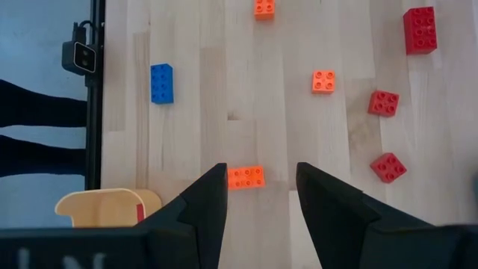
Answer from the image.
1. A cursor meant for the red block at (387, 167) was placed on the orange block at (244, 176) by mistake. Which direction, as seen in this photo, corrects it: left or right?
right
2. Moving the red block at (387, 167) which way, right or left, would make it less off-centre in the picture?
left
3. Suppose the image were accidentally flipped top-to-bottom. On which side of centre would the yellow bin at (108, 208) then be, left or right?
left
